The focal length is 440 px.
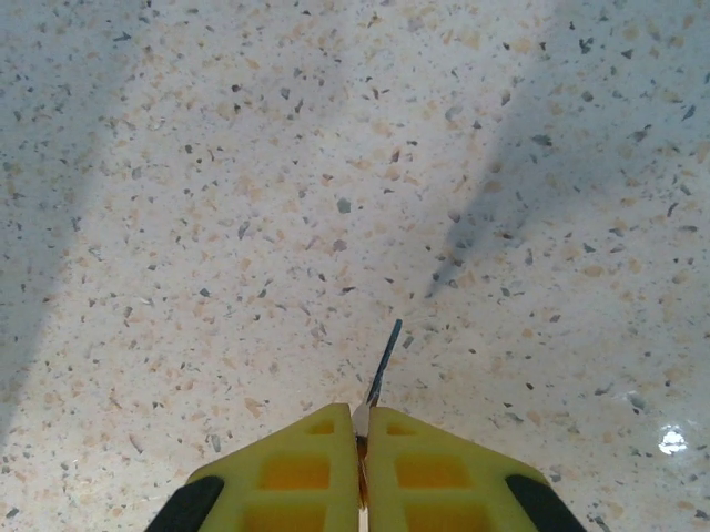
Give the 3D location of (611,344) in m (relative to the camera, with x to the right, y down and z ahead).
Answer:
(0.060, 0.017, 0.102)

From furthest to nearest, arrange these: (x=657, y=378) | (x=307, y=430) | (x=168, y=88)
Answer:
(x=168, y=88), (x=657, y=378), (x=307, y=430)

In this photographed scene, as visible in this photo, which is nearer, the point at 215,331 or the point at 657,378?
the point at 657,378

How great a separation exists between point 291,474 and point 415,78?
0.304ft

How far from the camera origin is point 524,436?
107 mm

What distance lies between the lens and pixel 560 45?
10.0 centimetres

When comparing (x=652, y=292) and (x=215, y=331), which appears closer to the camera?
(x=652, y=292)

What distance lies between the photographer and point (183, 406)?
126 mm

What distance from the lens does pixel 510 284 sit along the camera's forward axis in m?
0.105

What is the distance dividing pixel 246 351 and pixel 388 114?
0.242 ft

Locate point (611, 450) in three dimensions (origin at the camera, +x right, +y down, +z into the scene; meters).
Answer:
(0.061, 0.043, 0.103)

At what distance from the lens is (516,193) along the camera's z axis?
10.4cm

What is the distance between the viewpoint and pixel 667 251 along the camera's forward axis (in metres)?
0.098

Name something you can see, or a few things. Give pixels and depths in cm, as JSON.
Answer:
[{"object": "key", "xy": [384, 357], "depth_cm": 11.3}]

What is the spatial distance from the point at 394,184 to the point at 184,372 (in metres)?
0.080

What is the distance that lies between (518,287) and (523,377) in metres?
0.022

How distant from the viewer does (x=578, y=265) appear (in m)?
0.102

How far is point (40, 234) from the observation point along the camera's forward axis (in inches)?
5.20
